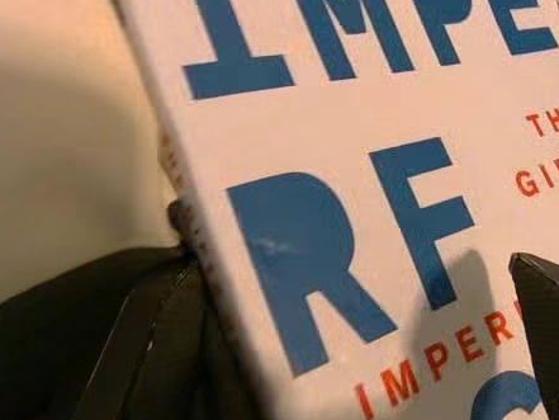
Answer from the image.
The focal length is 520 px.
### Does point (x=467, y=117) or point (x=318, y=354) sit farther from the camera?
Point (x=467, y=117)

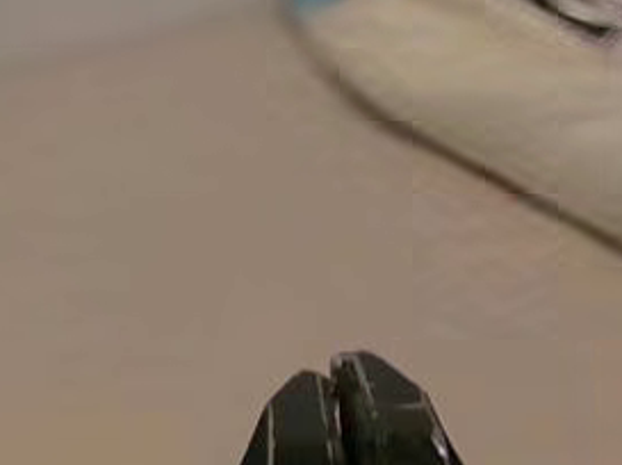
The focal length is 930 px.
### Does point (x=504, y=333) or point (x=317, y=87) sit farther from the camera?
Point (x=317, y=87)

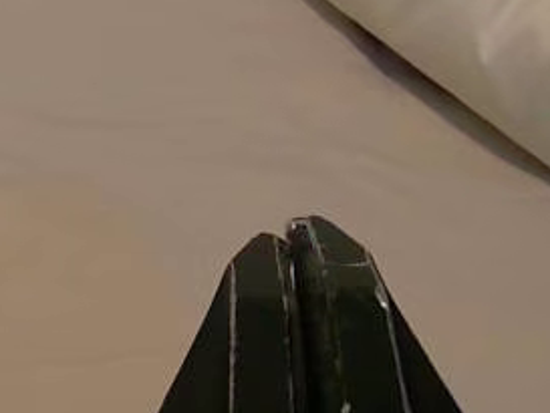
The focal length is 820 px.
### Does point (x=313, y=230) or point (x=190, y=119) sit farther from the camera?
Point (x=190, y=119)

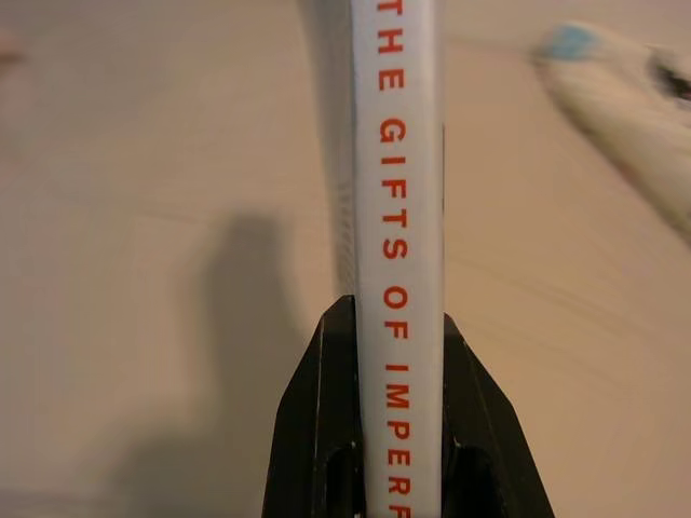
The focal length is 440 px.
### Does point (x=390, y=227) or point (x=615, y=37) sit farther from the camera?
Point (x=615, y=37)

